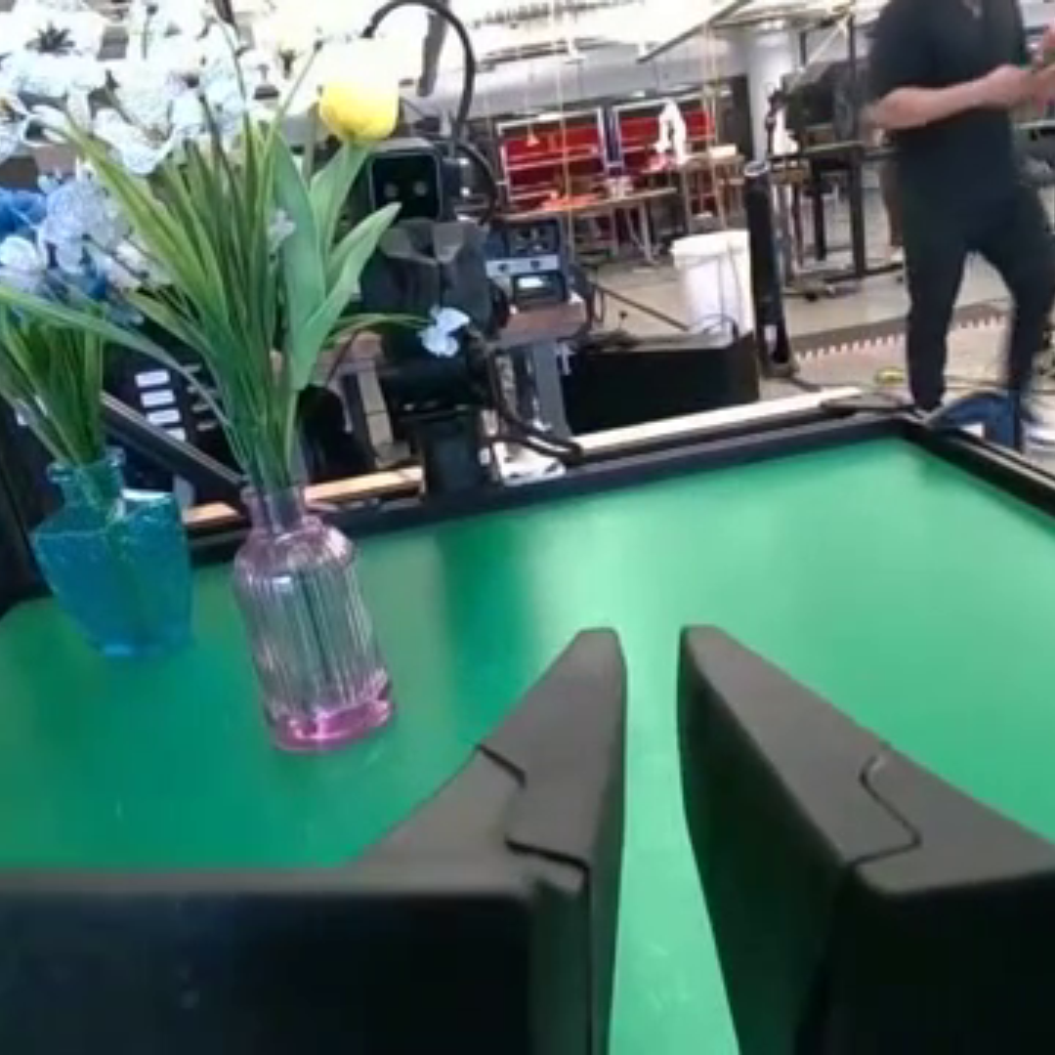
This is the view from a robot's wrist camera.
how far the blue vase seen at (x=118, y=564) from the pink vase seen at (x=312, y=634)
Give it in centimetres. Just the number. 18.9
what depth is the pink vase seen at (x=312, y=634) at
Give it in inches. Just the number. 17.9
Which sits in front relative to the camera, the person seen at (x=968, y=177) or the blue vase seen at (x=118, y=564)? blue vase
